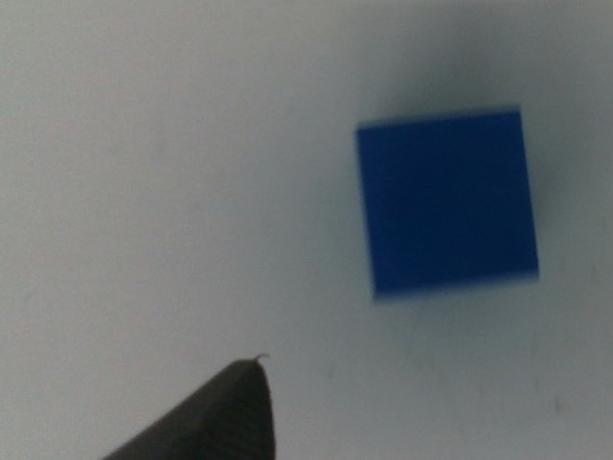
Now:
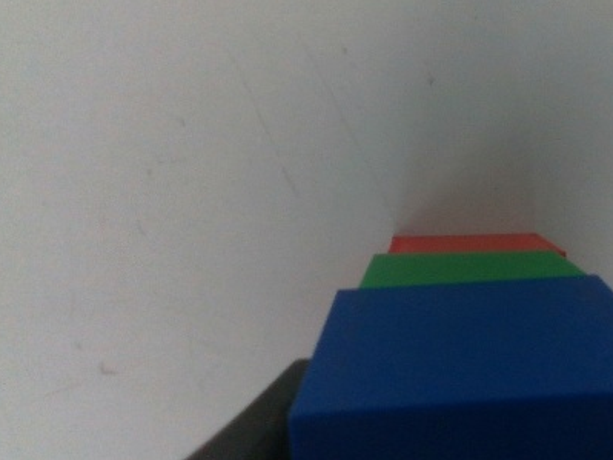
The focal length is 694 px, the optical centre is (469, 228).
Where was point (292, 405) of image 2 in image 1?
on the gripper
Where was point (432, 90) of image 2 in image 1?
out of view
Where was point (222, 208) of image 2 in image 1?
out of view
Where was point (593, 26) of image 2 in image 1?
out of view
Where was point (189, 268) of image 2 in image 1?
out of view
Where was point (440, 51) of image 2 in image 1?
out of view
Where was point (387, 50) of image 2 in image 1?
out of view
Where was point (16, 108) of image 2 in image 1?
hidden
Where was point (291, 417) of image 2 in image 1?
on the gripper
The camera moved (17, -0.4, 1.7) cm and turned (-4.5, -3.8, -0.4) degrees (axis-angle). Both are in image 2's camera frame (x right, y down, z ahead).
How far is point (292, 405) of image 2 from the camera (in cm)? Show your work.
Same point in image 1: it moves with the camera, so can't triangulate
Depth ~ 9.6 cm
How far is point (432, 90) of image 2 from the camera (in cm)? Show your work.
Same point in image 1: out of view, so can't triangulate
Depth ~ 23.2 cm
